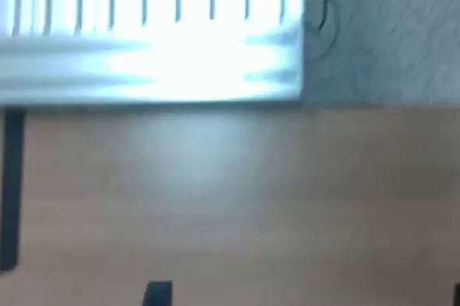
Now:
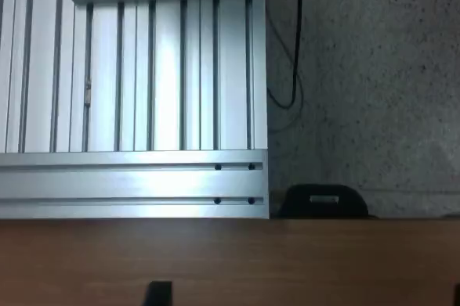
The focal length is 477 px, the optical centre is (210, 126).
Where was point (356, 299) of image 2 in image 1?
[391, 186]
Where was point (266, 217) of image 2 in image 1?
[297, 95]
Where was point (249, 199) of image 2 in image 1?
[280, 78]
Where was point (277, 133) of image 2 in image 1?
[310, 63]
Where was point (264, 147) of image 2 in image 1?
[297, 21]
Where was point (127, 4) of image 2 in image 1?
out of view
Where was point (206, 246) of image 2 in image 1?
[234, 135]
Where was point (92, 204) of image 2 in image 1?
[117, 84]
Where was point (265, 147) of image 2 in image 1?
[298, 21]
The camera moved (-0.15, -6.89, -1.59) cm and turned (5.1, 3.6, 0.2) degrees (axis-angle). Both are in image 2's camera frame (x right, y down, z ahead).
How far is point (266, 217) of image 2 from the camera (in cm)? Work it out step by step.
Match in image 1: (297, 95)
Lens distortion: small
Corrected for the turn = (297, 95) rotated by (-5.1, -3.6, -0.2) degrees = (266, 137)
Shift in y = 137 - 217 = -80 px
Pixels from centre = 137 - 126 = 11 px
Depth = (focal length * move down - pixels from centre * move ahead) / shift = (477 * (-6.89) - 11 * (-1.59)) / (-80) = (-3286.53 - (-17.49)) / (-80) = -3269.04 / (-80) = 40.9 cm
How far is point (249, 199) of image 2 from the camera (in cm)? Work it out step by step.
Match in image 1: (280, 78)
Lens distortion: small
Corrected for the turn = (280, 78) rotated by (-5.1, -3.6, -0.2) degrees = (249, 121)
Shift in y = 121 - 199 = -78 px
Pixels from centre = 121 - 126 = -5 px
Depth = (focal length * move down - pixels from centre * move ahead) / shift = (477 * (-6.89) - (-5) * (-1.59)) / (-78) = (-3286.53 - 7.95) / (-78) = -3294.48 / (-78) = 42.2 cm
